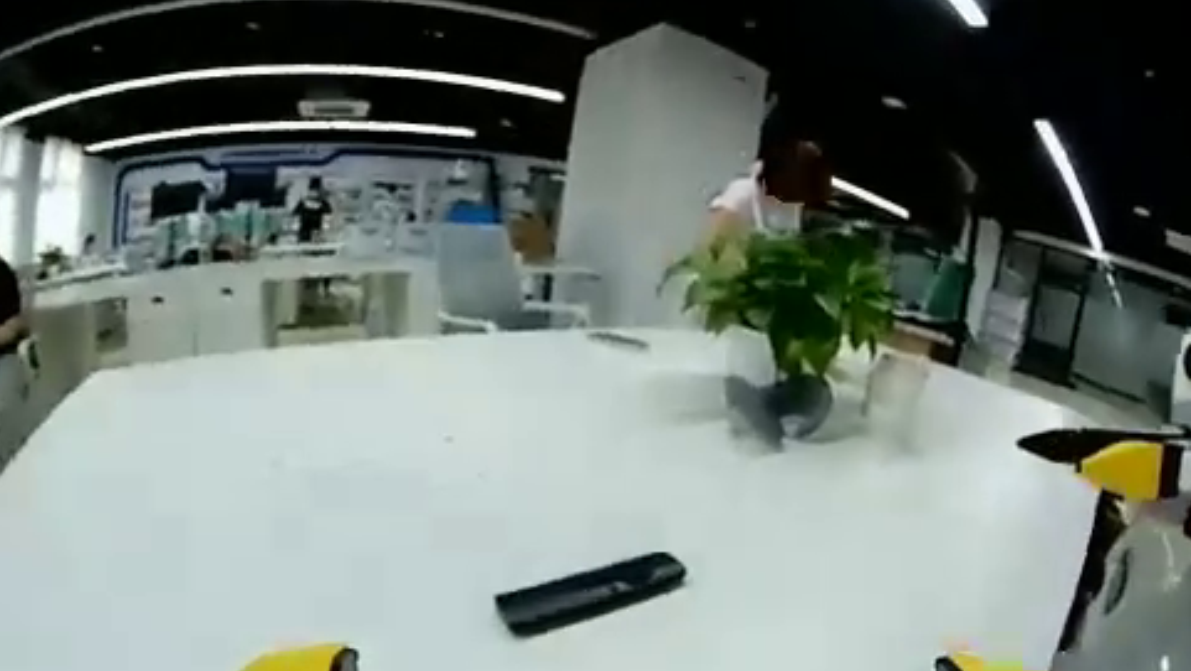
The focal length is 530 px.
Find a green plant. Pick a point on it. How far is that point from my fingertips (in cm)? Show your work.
Where the fingertips would meet: pixel (640, 597), depth ≈ 12.4 cm
Green plant: pixel (810, 290), depth ≈ 71.8 cm
Ahead = object depth - fingertip depth = 71.8 - 12.4 = 59.4 cm
Right of the fingertips ≈ 23.2 cm
Down from the fingertips ≈ -20.0 cm
Distance = sqrt(ahead^2 + right^2 + down^2) = sqrt(59.4^2 + 23.2^2 + (-20.0)^2) = 66.8 cm
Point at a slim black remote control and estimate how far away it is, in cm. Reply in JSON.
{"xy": [585, 595], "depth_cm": 36.3}
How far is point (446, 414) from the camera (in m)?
0.666
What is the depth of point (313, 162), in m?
3.497
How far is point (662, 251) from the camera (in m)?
2.681
